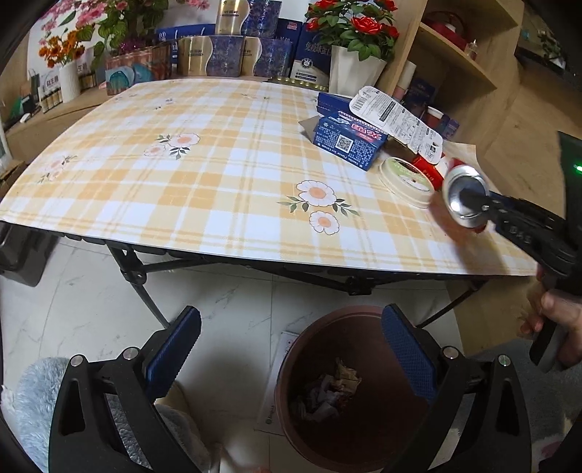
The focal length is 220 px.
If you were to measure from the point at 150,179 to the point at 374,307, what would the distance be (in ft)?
1.141

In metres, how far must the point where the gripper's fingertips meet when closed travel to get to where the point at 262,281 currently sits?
0.577

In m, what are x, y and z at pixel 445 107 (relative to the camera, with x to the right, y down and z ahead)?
(0.712, -0.616, 0.697)

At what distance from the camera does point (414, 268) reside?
179 millimetres

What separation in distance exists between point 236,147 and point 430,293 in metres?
0.925

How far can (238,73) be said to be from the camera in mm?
611

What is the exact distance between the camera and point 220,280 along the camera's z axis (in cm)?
66.5

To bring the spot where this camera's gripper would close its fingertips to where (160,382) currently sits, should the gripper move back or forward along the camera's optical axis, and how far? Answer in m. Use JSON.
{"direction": "back", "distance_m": 0.071}

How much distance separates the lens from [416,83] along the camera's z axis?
2.202 feet

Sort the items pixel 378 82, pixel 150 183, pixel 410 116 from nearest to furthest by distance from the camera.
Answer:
1. pixel 150 183
2. pixel 410 116
3. pixel 378 82

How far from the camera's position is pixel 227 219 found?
16.9cm

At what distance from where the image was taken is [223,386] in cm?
47.4

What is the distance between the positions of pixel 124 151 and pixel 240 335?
52.8 centimetres

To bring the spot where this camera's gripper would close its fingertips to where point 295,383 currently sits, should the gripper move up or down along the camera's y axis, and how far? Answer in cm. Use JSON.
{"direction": "down", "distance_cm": 23.2}

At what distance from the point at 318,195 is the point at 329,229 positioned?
4.4 cm

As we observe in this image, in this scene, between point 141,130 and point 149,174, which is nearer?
point 149,174

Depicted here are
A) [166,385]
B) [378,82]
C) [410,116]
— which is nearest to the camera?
[166,385]

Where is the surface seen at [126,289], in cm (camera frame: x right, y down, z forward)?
(-51.3, 14.9, 55.8)

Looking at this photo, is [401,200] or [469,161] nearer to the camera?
[401,200]

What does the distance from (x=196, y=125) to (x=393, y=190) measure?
0.894ft

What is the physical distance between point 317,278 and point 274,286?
15.04 inches

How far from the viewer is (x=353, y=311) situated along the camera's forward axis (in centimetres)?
31.8

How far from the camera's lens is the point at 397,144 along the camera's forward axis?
331mm

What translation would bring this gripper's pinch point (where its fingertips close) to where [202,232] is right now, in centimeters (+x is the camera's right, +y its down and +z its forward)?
(-6.4, -4.2, 2.5)

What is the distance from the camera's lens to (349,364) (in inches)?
17.34

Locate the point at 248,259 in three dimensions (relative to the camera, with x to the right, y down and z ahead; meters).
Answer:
(-0.028, 0.012, 0.152)

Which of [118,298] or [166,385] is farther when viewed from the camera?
[118,298]
